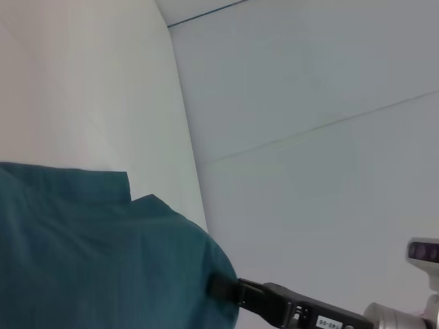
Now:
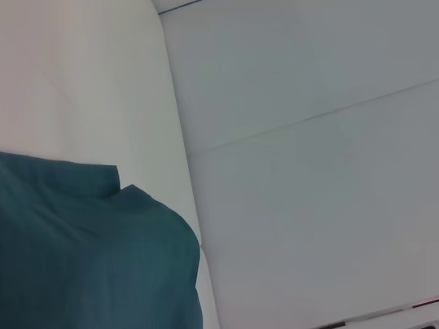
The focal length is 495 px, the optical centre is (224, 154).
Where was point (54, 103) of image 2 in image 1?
[66, 115]
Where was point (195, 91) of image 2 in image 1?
[204, 102]
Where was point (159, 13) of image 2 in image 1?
[168, 26]
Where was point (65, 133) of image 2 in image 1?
[77, 145]
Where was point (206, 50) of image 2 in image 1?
[215, 61]
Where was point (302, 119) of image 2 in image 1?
[310, 129]
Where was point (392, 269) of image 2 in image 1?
[402, 279]
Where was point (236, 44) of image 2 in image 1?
[244, 55]
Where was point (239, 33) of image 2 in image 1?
[247, 45]
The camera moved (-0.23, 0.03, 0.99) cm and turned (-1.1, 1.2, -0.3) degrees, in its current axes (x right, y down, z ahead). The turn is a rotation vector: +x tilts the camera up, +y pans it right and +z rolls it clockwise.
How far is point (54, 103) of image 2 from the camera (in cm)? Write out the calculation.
Match in image 1: (66, 115)
Lens distortion: small
Without the rotation = (66, 115) rotated by (1.1, -1.2, 0.3) degrees = (54, 104)
Disparity in y = 104 - 103 = 1 px, too small to triangulate
Estimated depth ~ 43.1 cm
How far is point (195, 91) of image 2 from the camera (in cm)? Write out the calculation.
Match in image 1: (204, 102)
Lens distortion: small
Without the rotation = (204, 102) rotated by (1.1, -1.2, 0.3) degrees = (194, 92)
Disparity in x = 194 - 195 = -1 px, too small to triangulate
Estimated depth ~ 104.3 cm
